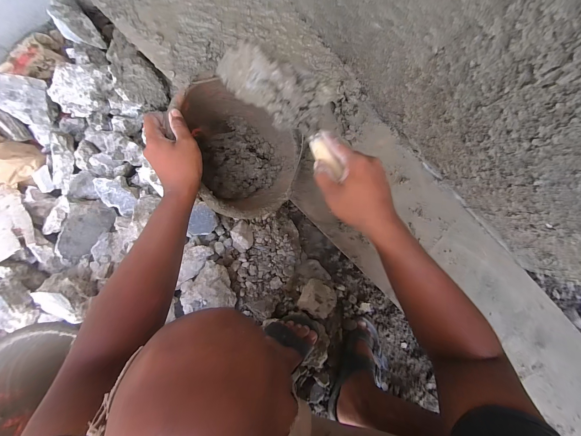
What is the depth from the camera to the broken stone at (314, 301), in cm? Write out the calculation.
Opposite edges: (302, 288), (335, 307)
Real size across the view: about 9.1 cm
Size in the image = sqrt((335 - 302)^2 + (307 - 288)^2) = 38 px
Focal length: about 260 px
Distance from the camera = focal length * real size / size in the image = 260 * 9.1 / 38 = 62.3 cm
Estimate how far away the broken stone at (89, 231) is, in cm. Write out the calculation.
Opposite edges: (96, 200), (75, 261)
Real size across the view: about 16.7 cm
Size in the image = sqrt((96 - 75)^2 + (261 - 200)^2) = 65 px
Distance from the camera = focal length * real size / size in the image = 260 * 16.7 / 65 = 66.8 cm
